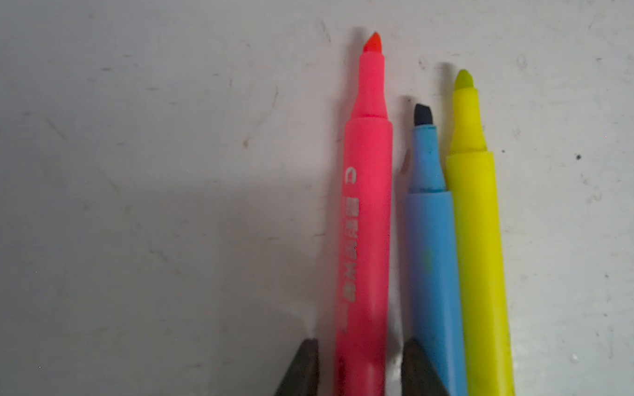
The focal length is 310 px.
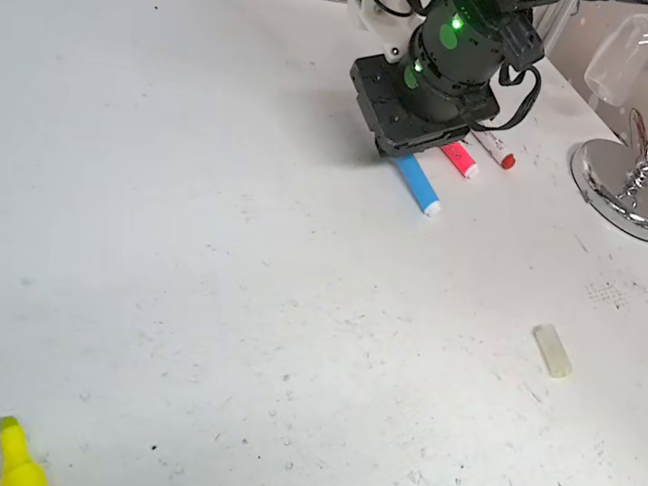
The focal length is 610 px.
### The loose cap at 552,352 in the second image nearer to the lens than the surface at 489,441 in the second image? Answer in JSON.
{"answer": false}

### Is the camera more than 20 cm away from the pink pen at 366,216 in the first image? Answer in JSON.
{"answer": false}

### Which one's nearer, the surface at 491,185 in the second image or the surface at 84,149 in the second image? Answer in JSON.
{"answer": "surface at 84,149 in the second image"}

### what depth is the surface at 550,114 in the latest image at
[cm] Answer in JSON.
{"answer_cm": 70.6}

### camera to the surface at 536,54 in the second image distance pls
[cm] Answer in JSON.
{"answer_cm": 36.2}

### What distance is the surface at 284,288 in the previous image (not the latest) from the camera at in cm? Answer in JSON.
{"answer_cm": 10.2}

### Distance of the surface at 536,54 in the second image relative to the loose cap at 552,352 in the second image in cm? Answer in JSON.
{"answer_cm": 20.8}

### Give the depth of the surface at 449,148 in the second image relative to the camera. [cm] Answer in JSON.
{"answer_cm": 56.4}

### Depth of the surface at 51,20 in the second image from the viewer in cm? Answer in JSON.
{"answer_cm": 52.7}

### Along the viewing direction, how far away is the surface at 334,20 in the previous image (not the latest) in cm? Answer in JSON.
{"answer_cm": 9.9}

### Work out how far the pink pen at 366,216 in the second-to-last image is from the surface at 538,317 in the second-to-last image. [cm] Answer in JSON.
{"answer_cm": 7.4}

